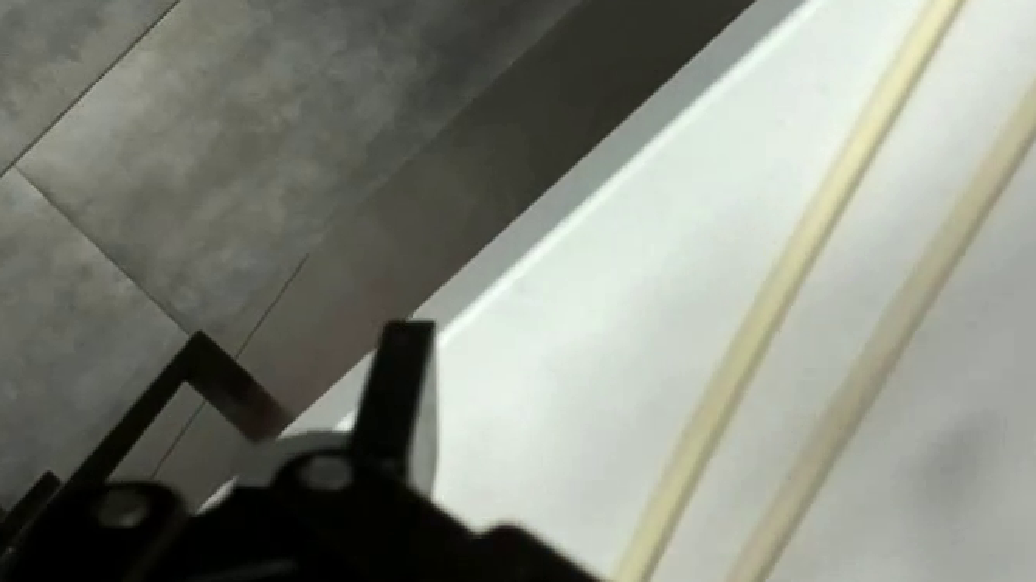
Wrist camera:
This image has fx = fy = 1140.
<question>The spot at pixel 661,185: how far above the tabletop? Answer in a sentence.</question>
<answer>Its height is 0.0 cm.</answer>
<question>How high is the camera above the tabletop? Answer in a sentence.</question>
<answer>It's 21.3 cm up.</answer>
